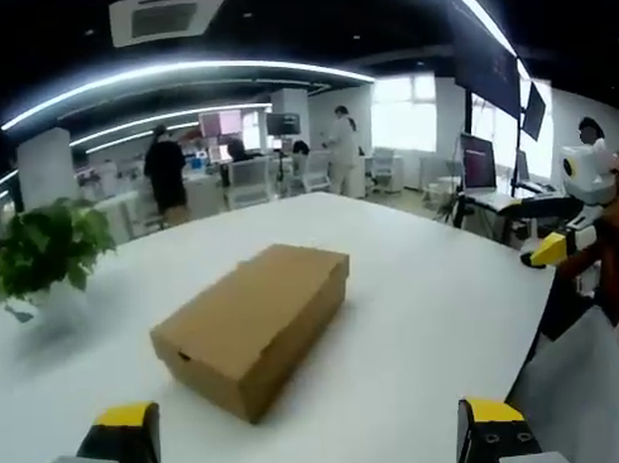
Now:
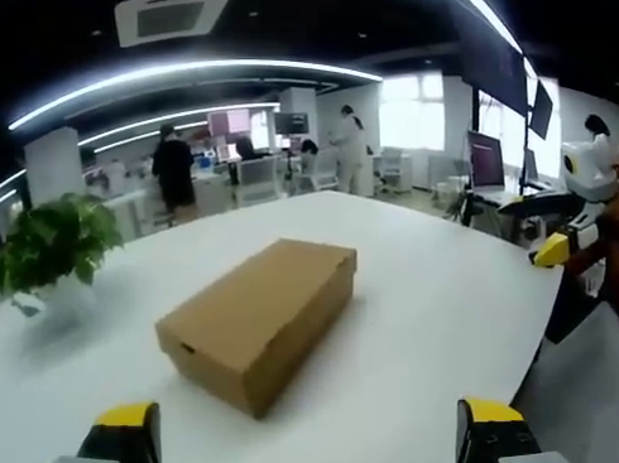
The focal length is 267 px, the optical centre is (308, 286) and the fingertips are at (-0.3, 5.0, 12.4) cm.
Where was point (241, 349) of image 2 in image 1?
[236, 356]
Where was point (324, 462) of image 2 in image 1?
out of view
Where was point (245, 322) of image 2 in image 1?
[240, 329]
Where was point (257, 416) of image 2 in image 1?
[253, 421]
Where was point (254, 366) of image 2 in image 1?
[249, 373]
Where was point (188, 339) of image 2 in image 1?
[184, 348]
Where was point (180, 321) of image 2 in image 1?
[175, 328]
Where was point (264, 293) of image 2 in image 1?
[258, 300]
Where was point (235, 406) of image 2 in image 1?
[231, 412]
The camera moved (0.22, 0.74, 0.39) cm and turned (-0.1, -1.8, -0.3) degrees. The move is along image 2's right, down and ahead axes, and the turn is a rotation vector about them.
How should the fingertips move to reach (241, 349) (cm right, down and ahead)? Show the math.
Same point in image 1: (236, 356)
Lens distortion: small
With the camera's turn undone = (236, 356) rotated by (0.1, 1.8, 0.3) degrees = (245, 355)
Parallax in y = 355 − 349 = 6 px, too small to triangulate
Depth by eye ≈ 25.8 cm
Right of the camera ≈ -6.8 cm
Down from the camera ≈ 6.3 cm
From the fingertips = (right, down, depth) − fingertips = (-6.8, 6.3, 25.8) − (-0.3, 5.0, 12.4) = (-6.5, 1.3, 13.4) cm
Between the fingers? no
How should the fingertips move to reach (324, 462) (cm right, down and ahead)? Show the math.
Same point in image 1: out of view, so can't triangulate
Depth by eye ≈ 23.0 cm
Right of the camera ≈ 1.5 cm
Down from the camera ≈ 18.0 cm
From the fingertips = (right, down, depth) − fingertips = (1.5, 18.0, 23.0) − (-0.3, 5.0, 12.4) = (1.8, 13.0, 10.6) cm
Between the fingers? no
